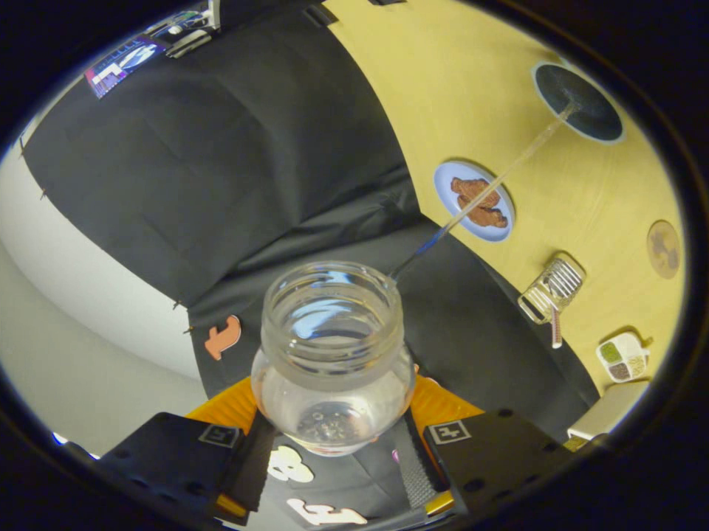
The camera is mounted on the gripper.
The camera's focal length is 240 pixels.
Let me know the depth of the blue plate at (446,175). (Unit: cm) A rough figure will do. Just the number. Answer: 44
